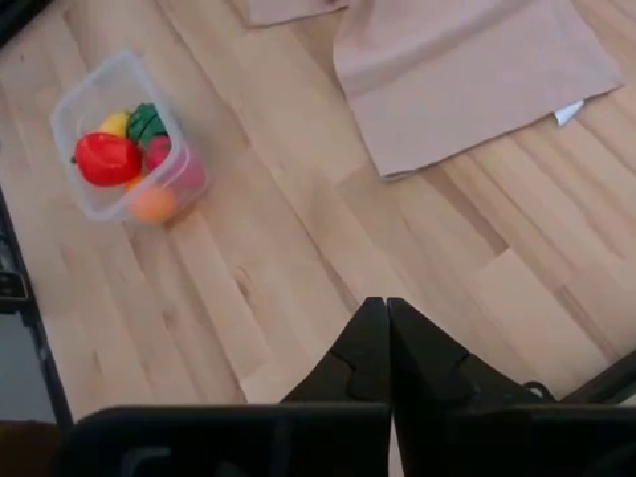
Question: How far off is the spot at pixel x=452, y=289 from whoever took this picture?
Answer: 369 mm.

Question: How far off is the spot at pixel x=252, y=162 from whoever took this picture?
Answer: 477 mm.

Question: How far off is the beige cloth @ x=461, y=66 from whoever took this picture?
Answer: 408 mm.

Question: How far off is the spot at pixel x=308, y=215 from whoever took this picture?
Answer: 437 mm.

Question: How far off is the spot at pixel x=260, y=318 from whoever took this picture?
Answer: 429 mm.

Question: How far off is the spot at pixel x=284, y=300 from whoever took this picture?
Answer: 425 mm.

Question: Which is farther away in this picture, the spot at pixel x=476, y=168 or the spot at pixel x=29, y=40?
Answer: The spot at pixel x=29, y=40.

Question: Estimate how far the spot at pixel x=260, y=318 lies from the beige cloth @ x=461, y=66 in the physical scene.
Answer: 316 mm.

